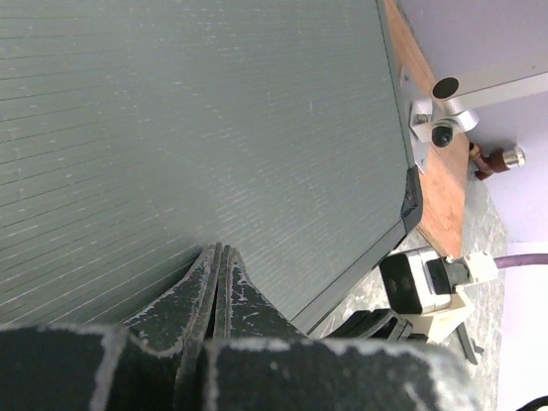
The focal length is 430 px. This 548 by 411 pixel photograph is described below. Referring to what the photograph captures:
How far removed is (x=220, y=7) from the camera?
16.1cm

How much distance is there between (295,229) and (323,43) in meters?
0.100

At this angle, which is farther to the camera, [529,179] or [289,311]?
[529,179]

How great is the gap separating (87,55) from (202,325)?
3.28 inches

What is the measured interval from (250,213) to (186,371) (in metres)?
0.118

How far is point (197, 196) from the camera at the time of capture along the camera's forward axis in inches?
5.65

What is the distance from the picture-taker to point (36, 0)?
0.345 ft

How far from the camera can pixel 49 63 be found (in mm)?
106

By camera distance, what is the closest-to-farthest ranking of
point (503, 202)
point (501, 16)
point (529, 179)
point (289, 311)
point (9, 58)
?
point (9, 58) → point (289, 311) → point (501, 16) → point (529, 179) → point (503, 202)

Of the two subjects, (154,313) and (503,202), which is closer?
(154,313)

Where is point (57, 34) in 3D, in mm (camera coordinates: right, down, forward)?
(-58, -46, 109)

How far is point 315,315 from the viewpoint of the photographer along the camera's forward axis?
0.644 ft

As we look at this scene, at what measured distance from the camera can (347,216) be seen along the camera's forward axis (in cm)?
22.5

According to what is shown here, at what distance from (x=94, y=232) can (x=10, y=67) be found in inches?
1.81

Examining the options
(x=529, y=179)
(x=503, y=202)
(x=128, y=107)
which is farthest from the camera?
(x=503, y=202)

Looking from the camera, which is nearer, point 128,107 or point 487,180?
point 128,107

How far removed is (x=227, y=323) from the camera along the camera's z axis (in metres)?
0.080

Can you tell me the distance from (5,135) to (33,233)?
2.4 cm

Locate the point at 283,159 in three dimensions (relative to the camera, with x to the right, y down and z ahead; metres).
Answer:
(0.004, -0.020, 0.185)

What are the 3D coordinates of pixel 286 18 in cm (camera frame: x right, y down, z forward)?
(0.6, -8.5, 19.5)

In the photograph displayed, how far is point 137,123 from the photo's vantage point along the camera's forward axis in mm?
127

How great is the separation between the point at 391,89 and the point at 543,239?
83.6 cm

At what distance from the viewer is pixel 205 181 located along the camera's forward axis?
0.482ft
